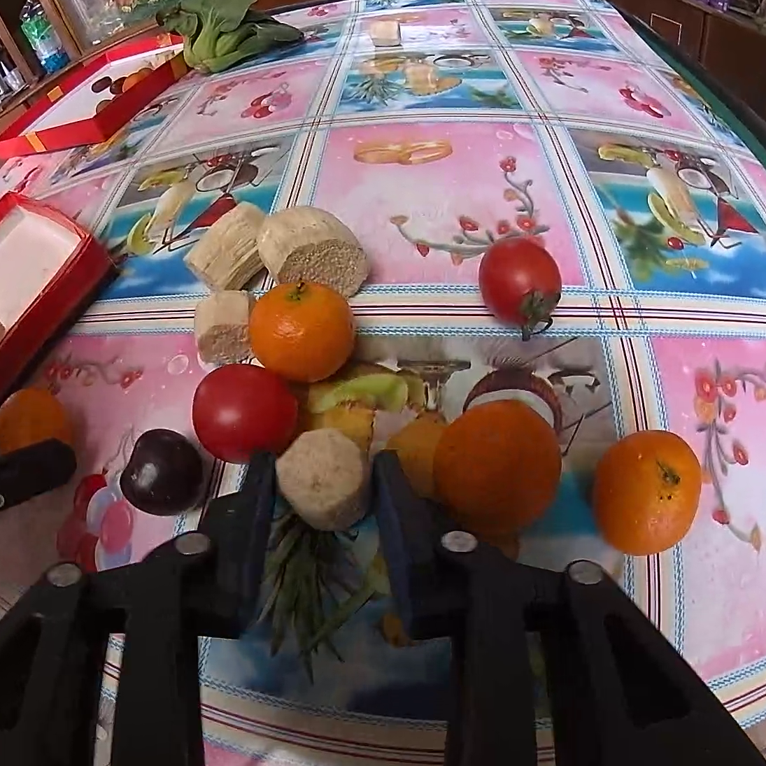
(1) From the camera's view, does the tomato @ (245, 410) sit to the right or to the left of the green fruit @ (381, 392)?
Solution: left
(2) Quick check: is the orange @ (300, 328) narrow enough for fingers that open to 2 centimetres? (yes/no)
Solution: no
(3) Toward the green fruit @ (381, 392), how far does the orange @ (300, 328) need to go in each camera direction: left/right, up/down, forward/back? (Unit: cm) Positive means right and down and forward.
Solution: [2.7, 2.1, 1.3]
